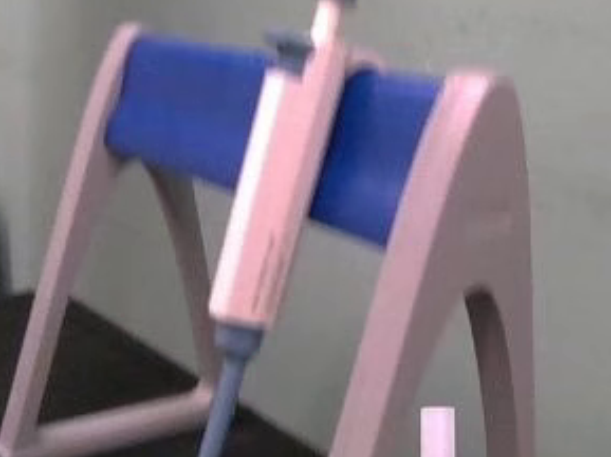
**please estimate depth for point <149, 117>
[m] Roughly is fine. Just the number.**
0.48

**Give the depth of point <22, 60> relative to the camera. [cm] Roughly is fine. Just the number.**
155

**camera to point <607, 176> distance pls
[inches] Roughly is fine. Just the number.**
27

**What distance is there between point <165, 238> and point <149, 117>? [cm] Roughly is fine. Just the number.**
76

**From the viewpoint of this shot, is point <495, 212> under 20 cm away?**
No

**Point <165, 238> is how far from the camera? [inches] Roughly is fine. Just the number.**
48

